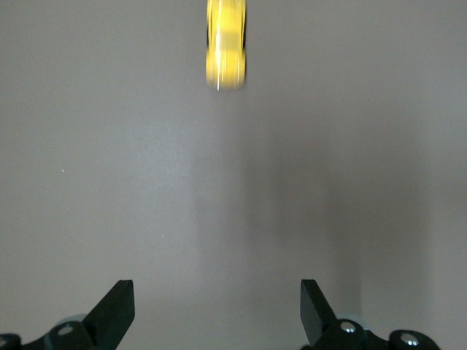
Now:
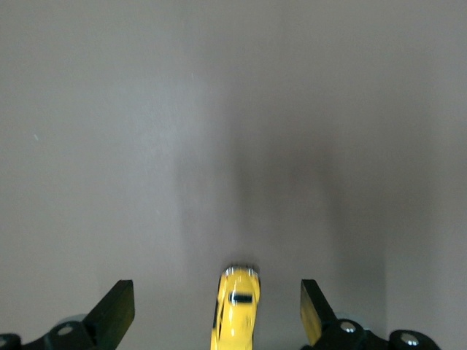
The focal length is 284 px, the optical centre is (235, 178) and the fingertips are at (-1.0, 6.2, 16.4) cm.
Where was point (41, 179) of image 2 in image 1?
[65, 204]
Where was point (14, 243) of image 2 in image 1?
[36, 258]
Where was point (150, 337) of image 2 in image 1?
[161, 343]
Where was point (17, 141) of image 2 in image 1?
[47, 174]
